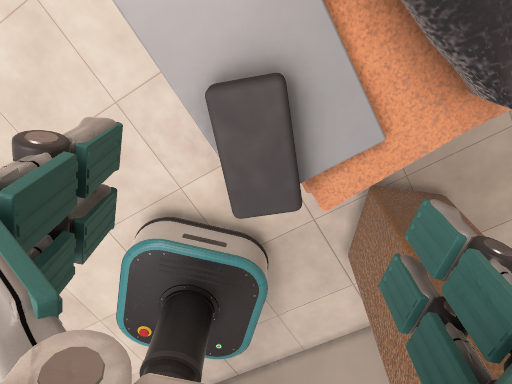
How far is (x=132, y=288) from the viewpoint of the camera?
112.9cm

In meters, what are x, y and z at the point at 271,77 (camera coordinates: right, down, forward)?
(0.013, -0.094, 0.292)

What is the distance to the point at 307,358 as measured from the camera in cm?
147.5

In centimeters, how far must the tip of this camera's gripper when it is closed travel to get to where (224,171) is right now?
18.4

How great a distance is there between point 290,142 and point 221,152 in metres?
0.062

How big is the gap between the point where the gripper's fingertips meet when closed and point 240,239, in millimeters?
1028

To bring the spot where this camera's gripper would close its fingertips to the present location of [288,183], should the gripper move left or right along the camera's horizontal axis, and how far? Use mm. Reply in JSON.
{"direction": "right", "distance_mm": 27}

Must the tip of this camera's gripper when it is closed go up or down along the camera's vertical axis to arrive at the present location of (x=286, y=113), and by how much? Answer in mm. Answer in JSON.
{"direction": "up", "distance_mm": 75}

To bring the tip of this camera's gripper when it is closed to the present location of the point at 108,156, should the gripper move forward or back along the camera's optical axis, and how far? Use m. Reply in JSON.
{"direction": "back", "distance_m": 0.023}

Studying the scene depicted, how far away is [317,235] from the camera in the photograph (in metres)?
1.255

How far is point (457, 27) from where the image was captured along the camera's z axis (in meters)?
0.250

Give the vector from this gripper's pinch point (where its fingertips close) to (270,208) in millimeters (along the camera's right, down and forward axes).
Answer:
(11, 7, 193)

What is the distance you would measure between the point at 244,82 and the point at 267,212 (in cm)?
12.3

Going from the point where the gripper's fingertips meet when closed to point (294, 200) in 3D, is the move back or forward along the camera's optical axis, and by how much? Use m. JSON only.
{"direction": "forward", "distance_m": 0.188}

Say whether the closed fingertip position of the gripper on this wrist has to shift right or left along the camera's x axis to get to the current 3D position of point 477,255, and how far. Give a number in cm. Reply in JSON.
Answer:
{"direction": "right", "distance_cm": 6.5}

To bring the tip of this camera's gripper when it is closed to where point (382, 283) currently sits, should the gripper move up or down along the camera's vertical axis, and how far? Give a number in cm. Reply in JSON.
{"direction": "down", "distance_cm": 3.2}

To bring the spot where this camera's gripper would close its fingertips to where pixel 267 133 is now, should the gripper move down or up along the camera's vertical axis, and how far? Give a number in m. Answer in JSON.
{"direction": "up", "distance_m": 0.059}

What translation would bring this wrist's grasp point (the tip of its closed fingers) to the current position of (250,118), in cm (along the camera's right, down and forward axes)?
(-0.8, -7.1, 15.4)

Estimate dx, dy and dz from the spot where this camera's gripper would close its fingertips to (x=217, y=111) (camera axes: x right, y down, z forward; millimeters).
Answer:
(-36, -77, 152)

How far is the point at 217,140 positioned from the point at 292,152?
0.068 m
